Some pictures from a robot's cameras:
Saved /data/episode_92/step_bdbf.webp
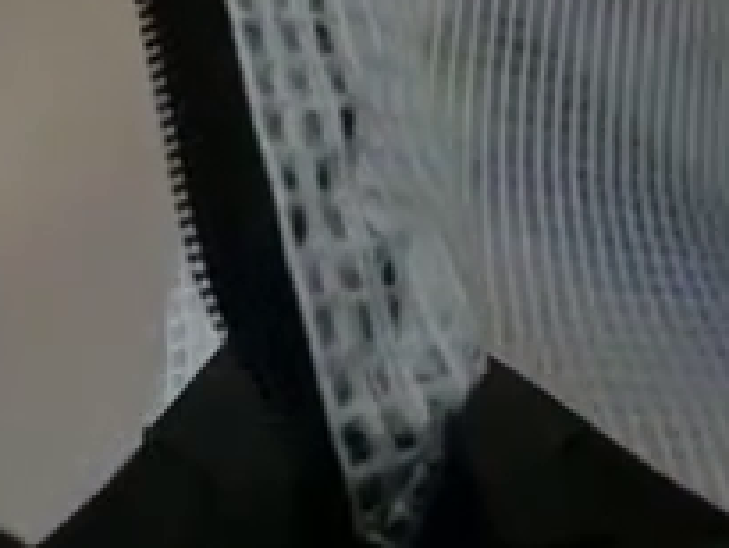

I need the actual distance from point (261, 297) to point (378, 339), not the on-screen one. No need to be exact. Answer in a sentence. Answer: The 3D distance between point (261, 297) and point (378, 339) comes to 0.01 m.
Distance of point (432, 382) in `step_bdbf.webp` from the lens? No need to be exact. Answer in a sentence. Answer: The distance between the lens and point (432, 382) in `step_bdbf.webp` is 0.08 m.
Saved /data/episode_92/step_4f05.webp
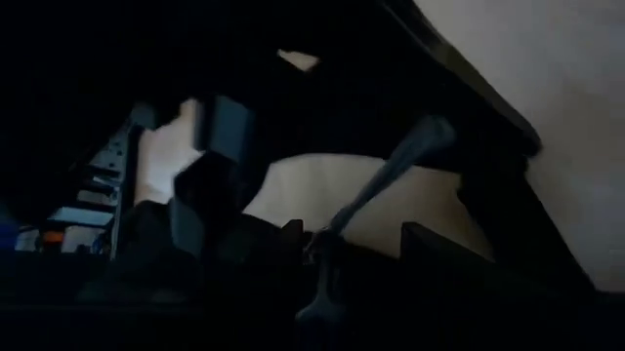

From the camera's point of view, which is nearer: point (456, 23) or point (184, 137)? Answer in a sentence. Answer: Comparing point (456, 23) with point (184, 137), the nearer to the camera is point (456, 23).
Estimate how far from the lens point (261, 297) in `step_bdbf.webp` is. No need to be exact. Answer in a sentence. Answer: In camera coordinates, point (261, 297) in `step_bdbf.webp` has a depth of 0.09 m.
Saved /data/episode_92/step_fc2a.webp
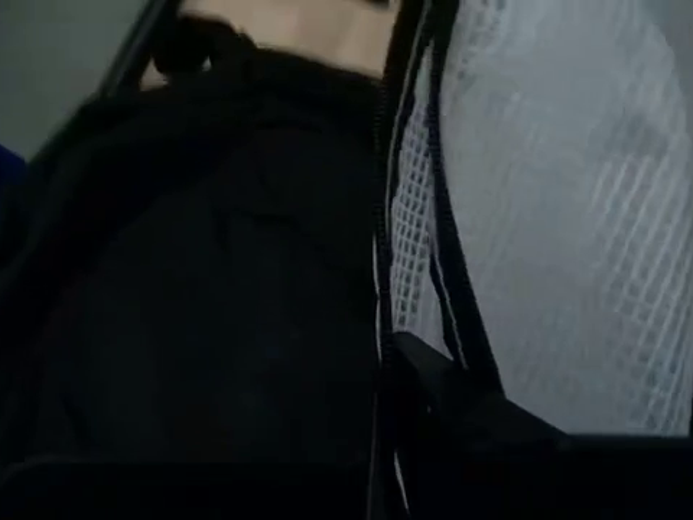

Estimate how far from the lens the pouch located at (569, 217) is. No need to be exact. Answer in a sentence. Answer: Relative to the camera, the pouch located at (569, 217) sits at a depth of 0.12 m.
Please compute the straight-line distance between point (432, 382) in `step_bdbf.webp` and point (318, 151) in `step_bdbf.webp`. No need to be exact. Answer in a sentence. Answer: The Euclidean distance from point (432, 382) in `step_bdbf.webp` to point (318, 151) in `step_bdbf.webp` measures 0.02 m.
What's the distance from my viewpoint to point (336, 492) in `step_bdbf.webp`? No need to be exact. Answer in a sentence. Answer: Point (336, 492) in `step_bdbf.webp` appears at a camera distance of 0.08 m.
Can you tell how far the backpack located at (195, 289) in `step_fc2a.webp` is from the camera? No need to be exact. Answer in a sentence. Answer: The depth of the backpack located at (195, 289) in `step_fc2a.webp` is 0.25 m.
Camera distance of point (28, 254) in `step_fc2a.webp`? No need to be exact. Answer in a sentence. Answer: From the lens, point (28, 254) in `step_fc2a.webp` is about 0.21 m away.
